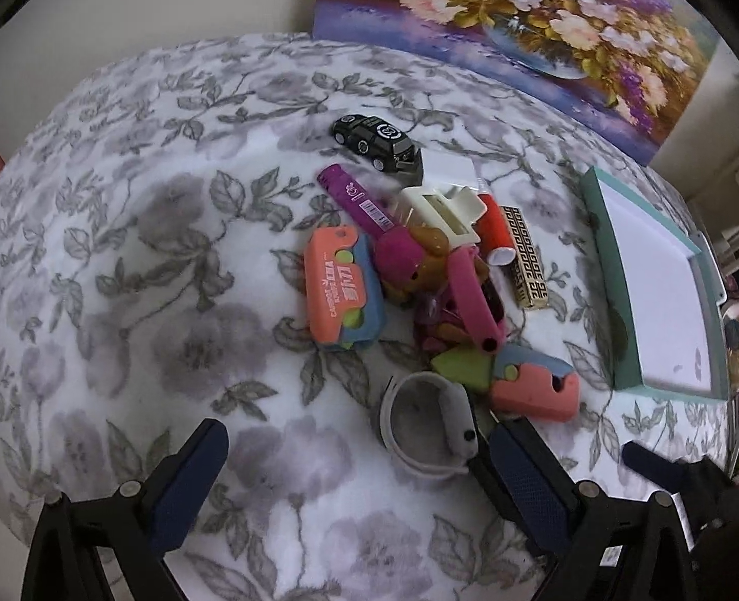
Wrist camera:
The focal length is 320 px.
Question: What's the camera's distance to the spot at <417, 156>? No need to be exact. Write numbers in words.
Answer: Twenty-two centimetres

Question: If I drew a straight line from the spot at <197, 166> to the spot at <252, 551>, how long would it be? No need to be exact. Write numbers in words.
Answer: Twenty-seven centimetres

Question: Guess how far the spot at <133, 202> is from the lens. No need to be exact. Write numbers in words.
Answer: Nineteen centimetres

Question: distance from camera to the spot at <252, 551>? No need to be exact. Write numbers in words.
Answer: Twelve centimetres

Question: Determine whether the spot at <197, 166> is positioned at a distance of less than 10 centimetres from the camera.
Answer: No

